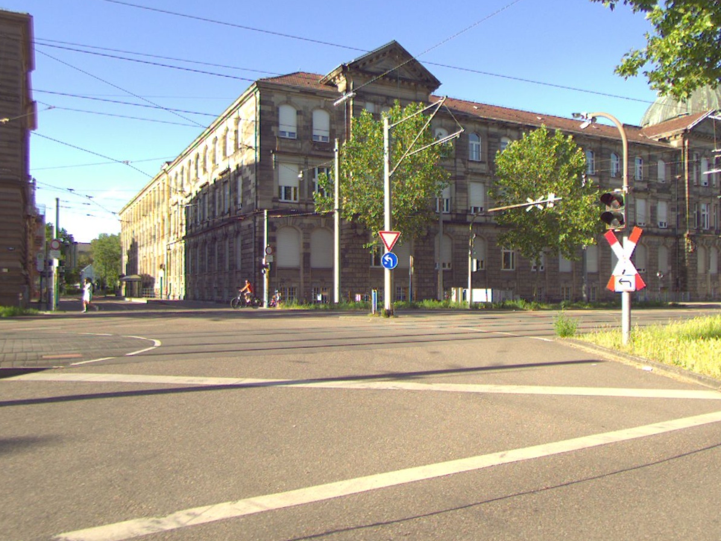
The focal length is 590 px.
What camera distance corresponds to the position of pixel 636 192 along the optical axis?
6146cm

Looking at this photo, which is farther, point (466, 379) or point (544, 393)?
point (466, 379)

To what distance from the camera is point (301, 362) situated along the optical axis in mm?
9555

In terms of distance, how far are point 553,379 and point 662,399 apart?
149cm

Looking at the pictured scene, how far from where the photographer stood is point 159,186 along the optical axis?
7474 cm

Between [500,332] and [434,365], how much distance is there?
18.2 feet

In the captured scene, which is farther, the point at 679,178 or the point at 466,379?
the point at 679,178

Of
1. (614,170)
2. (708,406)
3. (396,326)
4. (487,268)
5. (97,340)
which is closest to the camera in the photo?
(708,406)

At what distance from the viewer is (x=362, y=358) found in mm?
9993

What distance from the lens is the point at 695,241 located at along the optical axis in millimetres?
64779

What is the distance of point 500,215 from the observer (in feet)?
148

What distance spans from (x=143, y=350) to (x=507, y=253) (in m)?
46.3

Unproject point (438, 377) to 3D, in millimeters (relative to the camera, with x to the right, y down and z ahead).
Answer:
(1106, 1469, 8469)

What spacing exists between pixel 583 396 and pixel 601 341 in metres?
5.17

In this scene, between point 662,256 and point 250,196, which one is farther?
point 662,256

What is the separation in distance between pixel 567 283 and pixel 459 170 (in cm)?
1572

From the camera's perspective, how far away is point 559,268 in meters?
56.3

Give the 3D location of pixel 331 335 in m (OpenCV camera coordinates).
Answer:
(-0.68, 1.43, 13.56)

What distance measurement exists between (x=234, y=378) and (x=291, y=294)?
29.1 metres

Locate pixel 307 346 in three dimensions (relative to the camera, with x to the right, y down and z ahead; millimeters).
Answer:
(-1038, 1416, 11441)

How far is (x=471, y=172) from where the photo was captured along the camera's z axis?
51137mm

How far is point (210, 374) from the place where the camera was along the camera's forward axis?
27.0 ft

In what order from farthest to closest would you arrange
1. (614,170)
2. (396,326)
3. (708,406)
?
(614,170), (396,326), (708,406)
